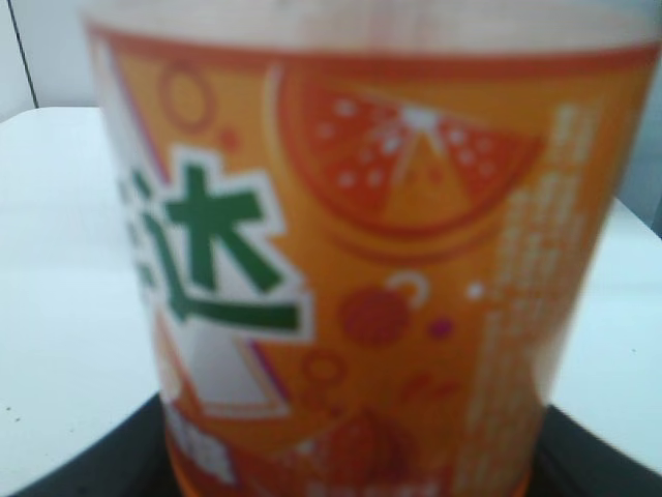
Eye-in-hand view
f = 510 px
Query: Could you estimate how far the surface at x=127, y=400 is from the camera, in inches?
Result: 8.6
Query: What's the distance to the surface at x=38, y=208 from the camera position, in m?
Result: 0.372
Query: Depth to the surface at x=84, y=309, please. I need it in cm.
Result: 27.1
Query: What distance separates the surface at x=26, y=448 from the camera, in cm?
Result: 19.4
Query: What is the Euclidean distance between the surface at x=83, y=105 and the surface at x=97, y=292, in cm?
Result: 41.3
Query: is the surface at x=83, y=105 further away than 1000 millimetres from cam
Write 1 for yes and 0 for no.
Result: 0
